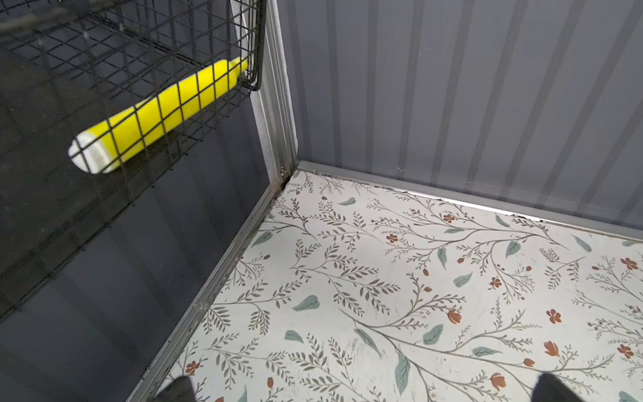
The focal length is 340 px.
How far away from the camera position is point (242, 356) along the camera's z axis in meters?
0.380

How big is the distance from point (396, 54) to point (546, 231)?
1.030 feet

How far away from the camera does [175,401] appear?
0.296ft

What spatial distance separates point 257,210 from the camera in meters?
0.563

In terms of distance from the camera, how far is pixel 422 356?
35.7 cm

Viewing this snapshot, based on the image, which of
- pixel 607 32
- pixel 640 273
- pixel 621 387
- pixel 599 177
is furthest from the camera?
pixel 599 177

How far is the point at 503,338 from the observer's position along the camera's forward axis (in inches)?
14.15

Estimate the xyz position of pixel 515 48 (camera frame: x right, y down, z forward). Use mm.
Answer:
(234, -171, 381)

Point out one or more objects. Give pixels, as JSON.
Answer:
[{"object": "basket", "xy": [141, 1]}]

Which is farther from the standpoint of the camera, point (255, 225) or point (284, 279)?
point (255, 225)

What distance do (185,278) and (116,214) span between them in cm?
32.8

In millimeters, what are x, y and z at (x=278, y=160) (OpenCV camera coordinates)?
(-71, -67, 613)

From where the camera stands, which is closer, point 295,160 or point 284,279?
point 284,279

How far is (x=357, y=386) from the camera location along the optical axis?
1.134ft

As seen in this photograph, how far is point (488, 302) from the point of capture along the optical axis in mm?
389

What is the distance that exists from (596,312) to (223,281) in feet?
1.493

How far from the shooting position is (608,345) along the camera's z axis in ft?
1.114

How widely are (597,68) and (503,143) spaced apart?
0.451 feet
